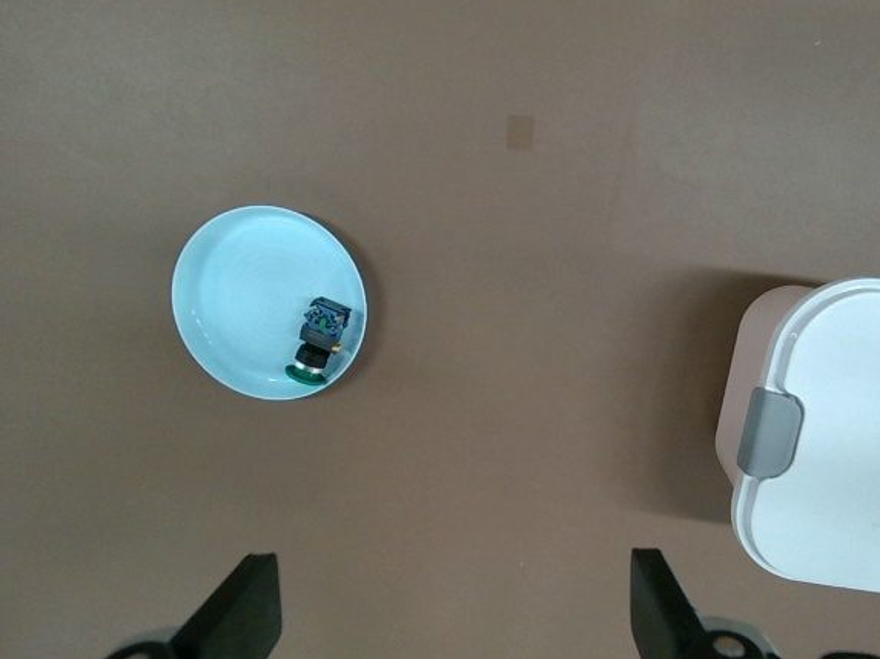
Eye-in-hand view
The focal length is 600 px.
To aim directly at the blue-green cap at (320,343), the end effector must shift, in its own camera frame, up.
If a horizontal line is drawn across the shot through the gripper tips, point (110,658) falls below it.
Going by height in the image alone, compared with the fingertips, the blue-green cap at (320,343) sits higher.
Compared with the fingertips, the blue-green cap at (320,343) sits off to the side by 15 centimetres to the left.
